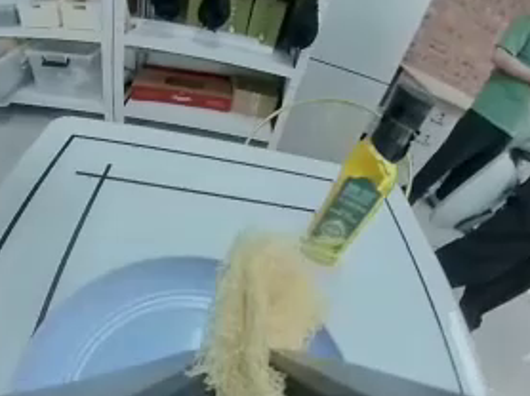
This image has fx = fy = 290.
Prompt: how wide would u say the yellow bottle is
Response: around 0.048 metres

